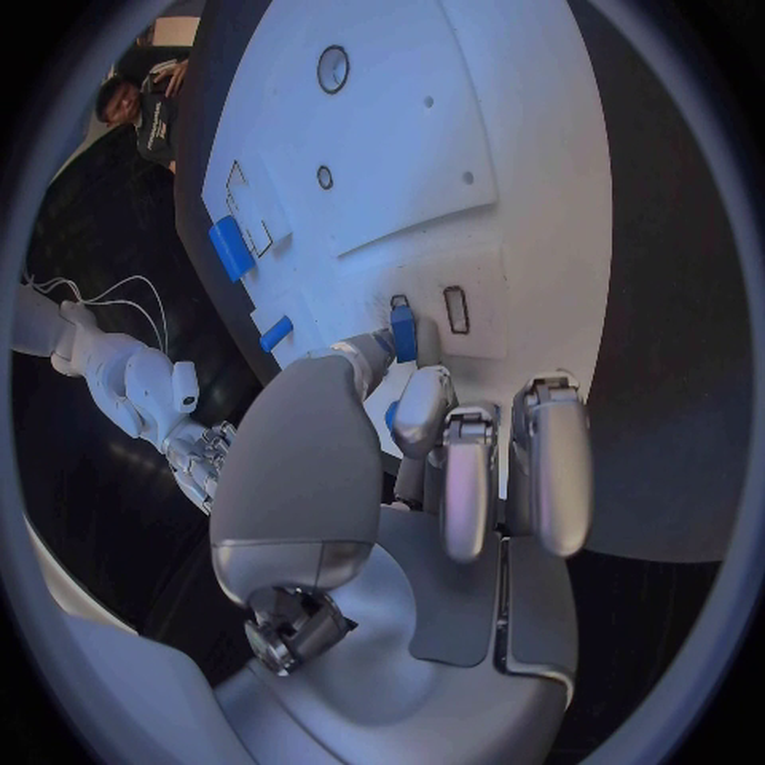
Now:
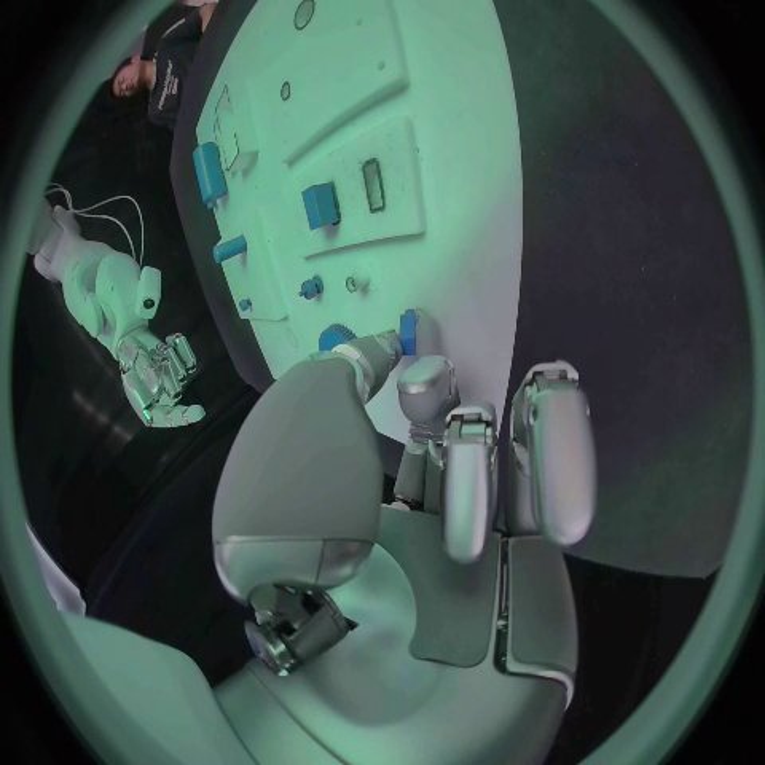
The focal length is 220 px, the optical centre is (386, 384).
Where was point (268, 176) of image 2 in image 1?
[311, 263]
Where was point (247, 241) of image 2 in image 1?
[293, 322]
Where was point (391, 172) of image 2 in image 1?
[478, 304]
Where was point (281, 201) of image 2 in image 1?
[332, 293]
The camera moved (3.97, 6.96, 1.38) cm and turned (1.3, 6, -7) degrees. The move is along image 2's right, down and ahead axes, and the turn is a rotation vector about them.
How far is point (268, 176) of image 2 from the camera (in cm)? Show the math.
Match in image 1: (311, 263)
Lens distortion: too large to triangulate
Depth by eye ≈ 15.4 cm
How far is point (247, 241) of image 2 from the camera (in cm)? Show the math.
Match in image 1: (293, 322)
Lens distortion: too large to triangulate
Depth by eye ≈ 21.1 cm
